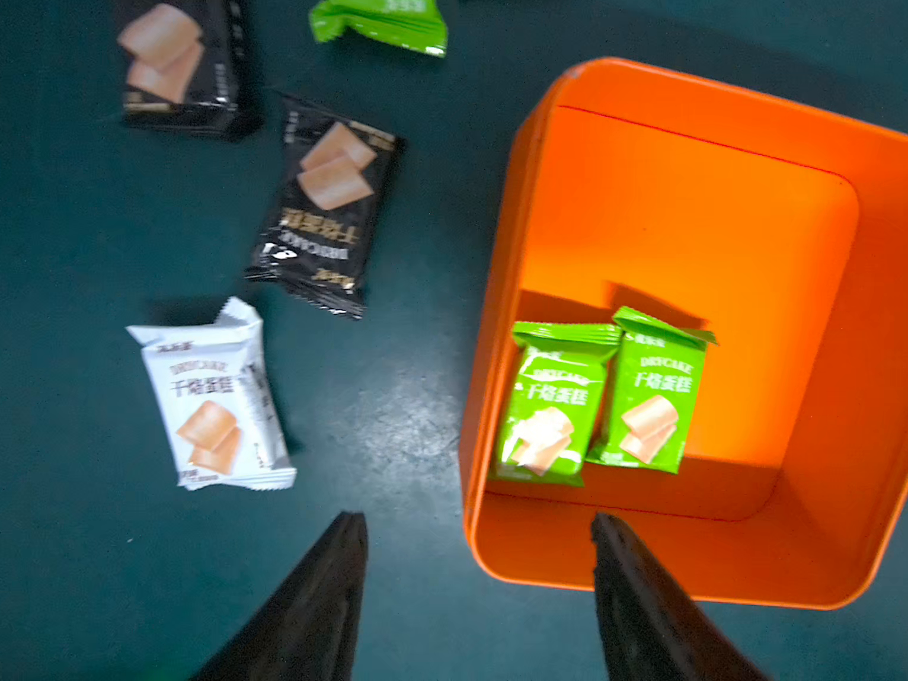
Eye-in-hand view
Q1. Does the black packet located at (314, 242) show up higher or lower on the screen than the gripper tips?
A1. The black packet located at (314, 242) is higher in the photo.

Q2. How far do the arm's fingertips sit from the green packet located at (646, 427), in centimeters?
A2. 12.9 cm away.

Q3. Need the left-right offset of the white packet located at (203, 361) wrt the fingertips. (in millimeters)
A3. Just about 122 mm to the left.

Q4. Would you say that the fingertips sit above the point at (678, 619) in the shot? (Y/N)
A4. Y.

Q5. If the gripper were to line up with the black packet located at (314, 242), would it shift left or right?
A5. Easy: left.

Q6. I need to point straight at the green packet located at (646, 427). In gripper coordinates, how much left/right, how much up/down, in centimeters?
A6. You'd move 8.1 cm to the right and 4.5 cm down.

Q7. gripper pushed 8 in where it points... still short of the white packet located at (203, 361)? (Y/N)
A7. N

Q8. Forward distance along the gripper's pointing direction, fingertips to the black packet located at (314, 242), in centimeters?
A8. Still 10.4 cm.

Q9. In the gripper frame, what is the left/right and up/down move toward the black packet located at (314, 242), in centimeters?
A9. In the gripper's frame, pointing the fingers straight at the black packet located at (314, 242) calls for a shift of 7.2 cm to the left and 3.8 cm up.

